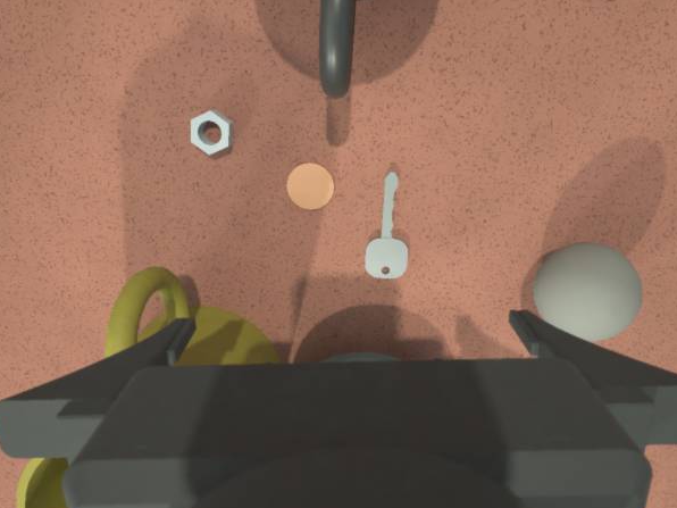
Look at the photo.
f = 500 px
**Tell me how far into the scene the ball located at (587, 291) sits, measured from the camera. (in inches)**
Its depth is about 7.8 in.

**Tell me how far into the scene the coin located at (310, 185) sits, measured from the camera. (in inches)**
Its depth is about 8.9 in.

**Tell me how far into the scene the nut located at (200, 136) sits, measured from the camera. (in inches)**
Its depth is about 8.5 in.

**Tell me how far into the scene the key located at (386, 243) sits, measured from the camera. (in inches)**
Its depth is about 9.1 in.

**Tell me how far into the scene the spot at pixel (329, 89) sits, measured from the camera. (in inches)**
Its depth is about 6.4 in.

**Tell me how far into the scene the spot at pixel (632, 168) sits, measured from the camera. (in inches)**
Its depth is about 8.6 in.

